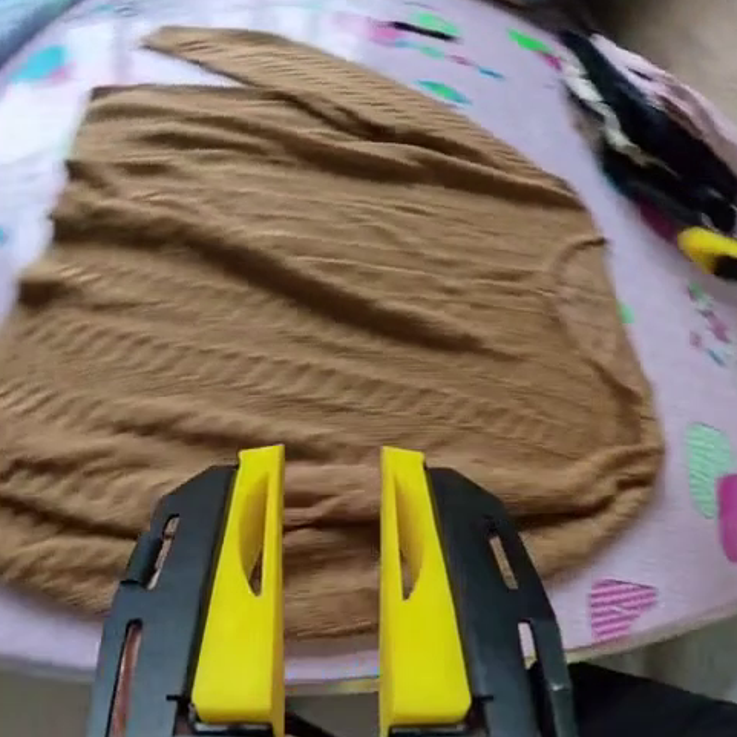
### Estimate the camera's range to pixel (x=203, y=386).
28.7 cm

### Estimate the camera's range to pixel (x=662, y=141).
55.7 cm

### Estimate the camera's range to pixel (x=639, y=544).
34.8 cm

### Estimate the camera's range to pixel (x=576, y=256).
48.8 cm

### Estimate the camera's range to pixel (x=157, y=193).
35.7 cm

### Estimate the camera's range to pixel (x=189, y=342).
29.9 cm

